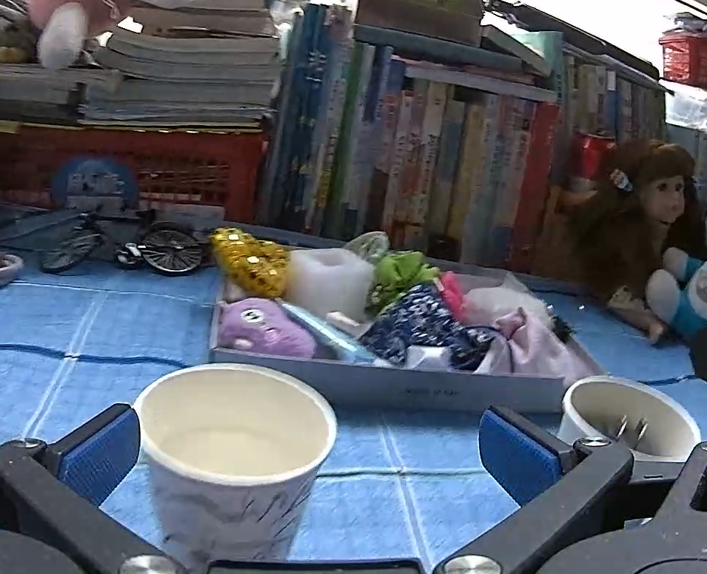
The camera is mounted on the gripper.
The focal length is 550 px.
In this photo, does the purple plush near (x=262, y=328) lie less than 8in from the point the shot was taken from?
Nope
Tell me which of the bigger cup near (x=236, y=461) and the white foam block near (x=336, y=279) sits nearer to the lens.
The bigger cup
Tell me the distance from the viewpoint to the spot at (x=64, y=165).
56.4cm
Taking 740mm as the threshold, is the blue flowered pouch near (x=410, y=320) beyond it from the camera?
Nope
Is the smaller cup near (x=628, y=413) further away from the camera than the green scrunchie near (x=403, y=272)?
Nope
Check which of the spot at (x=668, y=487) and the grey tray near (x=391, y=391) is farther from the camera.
The grey tray near (x=391, y=391)
